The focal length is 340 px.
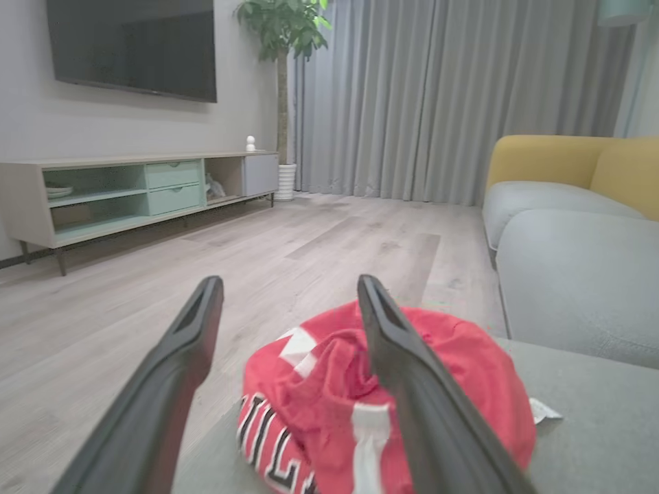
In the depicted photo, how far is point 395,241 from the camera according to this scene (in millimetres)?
2189

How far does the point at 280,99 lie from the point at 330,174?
106.2 centimetres

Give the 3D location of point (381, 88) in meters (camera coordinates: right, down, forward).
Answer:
(0.522, -1.629, 3.582)

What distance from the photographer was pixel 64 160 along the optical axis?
4.579ft

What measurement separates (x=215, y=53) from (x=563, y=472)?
3.087 m

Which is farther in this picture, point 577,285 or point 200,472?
point 577,285

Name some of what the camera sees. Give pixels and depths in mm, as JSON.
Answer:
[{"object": "garment", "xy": [331, 384], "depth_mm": 215}, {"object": "low TV cabinet", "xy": [124, 191], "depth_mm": 1661}]

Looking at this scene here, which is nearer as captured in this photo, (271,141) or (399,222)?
(399,222)

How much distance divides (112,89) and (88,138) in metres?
0.330

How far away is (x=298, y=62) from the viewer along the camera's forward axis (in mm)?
3783

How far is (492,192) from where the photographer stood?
2.316m

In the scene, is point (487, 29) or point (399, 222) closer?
point (399, 222)

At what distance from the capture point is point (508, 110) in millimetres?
3287

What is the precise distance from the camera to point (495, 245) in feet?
5.801

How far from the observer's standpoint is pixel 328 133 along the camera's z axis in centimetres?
385.6

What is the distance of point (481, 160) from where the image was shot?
3.451 m

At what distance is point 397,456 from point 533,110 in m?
3.783

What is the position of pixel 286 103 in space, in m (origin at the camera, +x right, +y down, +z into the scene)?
(-0.410, -1.362, 3.206)
